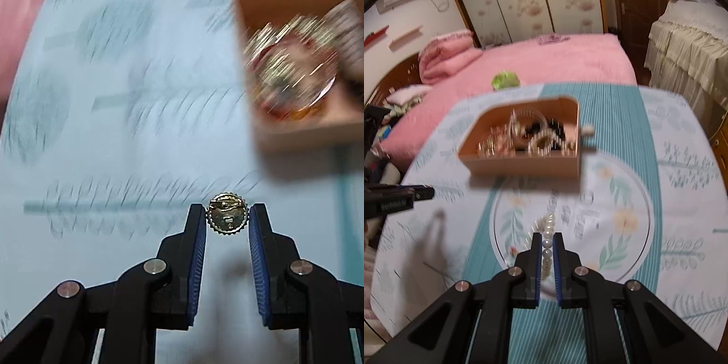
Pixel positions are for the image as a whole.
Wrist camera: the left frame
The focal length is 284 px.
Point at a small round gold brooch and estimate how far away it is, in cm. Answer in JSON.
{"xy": [227, 219], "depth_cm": 12.7}
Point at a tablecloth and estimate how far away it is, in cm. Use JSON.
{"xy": [132, 88], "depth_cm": 22.1}
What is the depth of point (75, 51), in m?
0.241
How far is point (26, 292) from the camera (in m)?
0.168
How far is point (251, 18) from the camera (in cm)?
22.0
